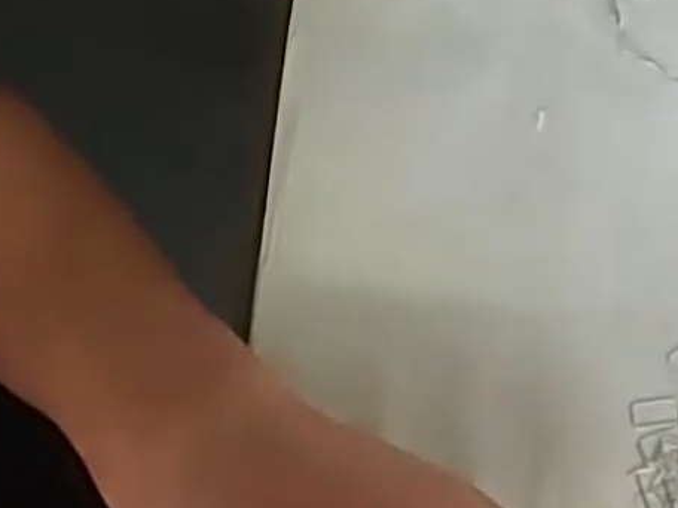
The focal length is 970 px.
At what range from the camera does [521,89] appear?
35.8 centimetres

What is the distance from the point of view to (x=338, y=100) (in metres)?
0.36

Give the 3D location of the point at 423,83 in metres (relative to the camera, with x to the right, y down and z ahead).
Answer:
(0.031, -0.064, 0.362)

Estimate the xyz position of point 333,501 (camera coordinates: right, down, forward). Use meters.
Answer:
(0.000, 0.061, 0.264)

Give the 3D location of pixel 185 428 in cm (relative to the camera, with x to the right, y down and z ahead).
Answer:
(-3.8, 4.4, 27.8)

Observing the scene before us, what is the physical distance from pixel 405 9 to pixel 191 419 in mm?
176

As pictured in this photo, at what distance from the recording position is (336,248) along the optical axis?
34.7cm

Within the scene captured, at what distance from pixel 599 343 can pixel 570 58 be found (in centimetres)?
11.1

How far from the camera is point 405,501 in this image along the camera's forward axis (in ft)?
0.86

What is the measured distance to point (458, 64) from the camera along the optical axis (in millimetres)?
364

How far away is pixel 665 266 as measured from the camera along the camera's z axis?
1.090 ft

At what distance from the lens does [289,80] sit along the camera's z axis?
0.36 meters

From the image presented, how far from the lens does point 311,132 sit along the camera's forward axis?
0.36 meters

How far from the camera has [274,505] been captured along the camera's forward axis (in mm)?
263

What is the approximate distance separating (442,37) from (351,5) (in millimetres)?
38
